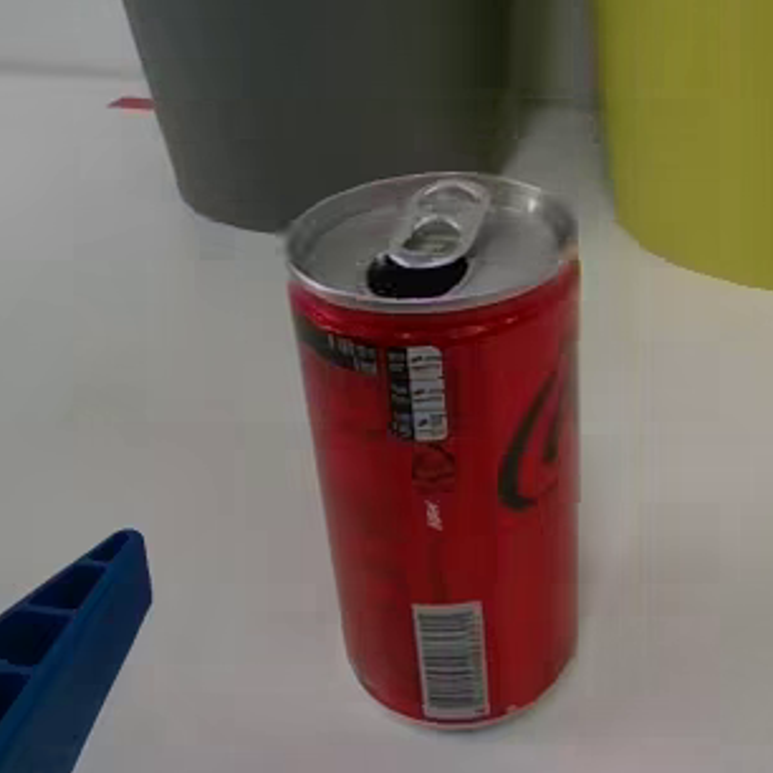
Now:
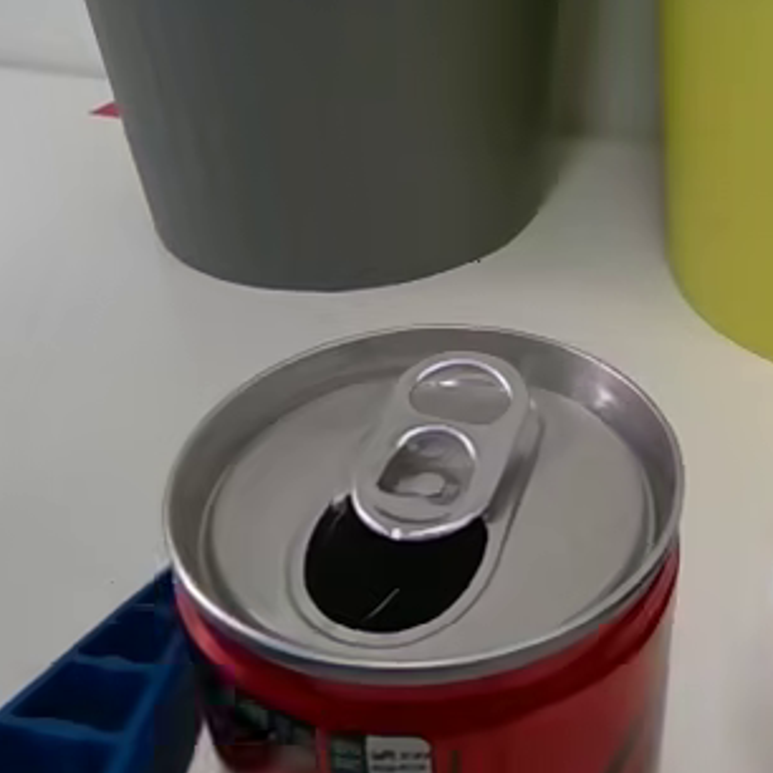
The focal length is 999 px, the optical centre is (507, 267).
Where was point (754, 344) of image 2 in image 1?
[676, 257]
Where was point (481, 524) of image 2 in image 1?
[464, 260]
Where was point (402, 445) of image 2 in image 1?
[417, 228]
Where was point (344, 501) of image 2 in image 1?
[383, 257]
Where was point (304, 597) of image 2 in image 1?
[370, 290]
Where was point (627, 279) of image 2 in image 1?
[576, 215]
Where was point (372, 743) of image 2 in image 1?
[411, 352]
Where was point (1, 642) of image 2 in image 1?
[106, 472]
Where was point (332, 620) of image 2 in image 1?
[386, 297]
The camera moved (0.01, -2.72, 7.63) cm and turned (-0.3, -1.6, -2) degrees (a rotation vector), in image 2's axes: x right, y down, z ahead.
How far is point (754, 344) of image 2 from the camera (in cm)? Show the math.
In image 1: (676, 257)
Lens distortion: small
Without the rotation = (676, 257) rotated by (0.3, 1.6, 2) degrees = (705, 258)
Shift in y = 258 - 344 = -86 px
Pixels from centre = 258 - 267 = -9 px
Depth = (focal length · move down - pixels from centre · move ahead) / shift = (999 · (-2.72) - (-9) · 7.63) / (-86) = (-2717.28 - (-68.67)) / (-86) = -2648.61 / (-86) = 30.8 cm
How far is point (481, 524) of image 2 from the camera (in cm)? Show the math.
In image 1: (464, 260)
Lens distortion: small
Without the rotation = (464, 260) rotated by (0.3, 1.6, 2) degrees = (492, 254)
Shift in y = 254 - 524 = -270 px
Pixels from centre = 254 - 267 = -13 px
Depth = (focal length · move down - pixels from centre · move ahead) / shift = (999 · (-2.72) - (-13) · 7.63) / (-270) = (-2717.28 - (-99.19)) / (-270) = -2618.09 / (-270) = 9.7 cm
